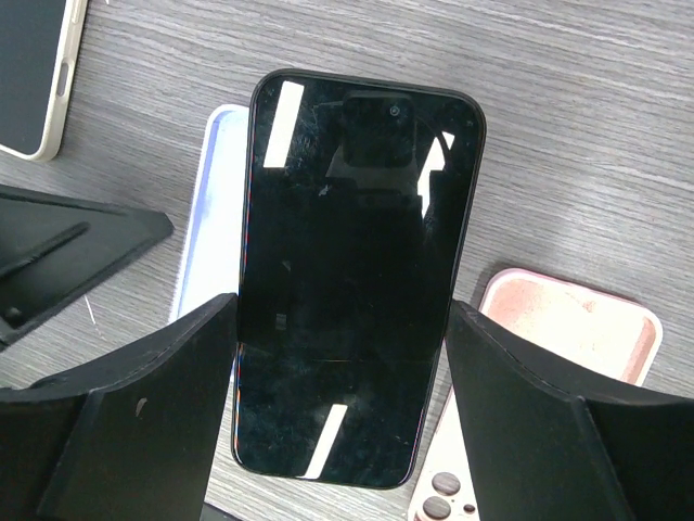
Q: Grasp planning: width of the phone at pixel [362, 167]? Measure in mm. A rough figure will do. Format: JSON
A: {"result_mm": 69}
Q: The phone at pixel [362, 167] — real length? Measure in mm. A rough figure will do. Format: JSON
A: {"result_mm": 140}
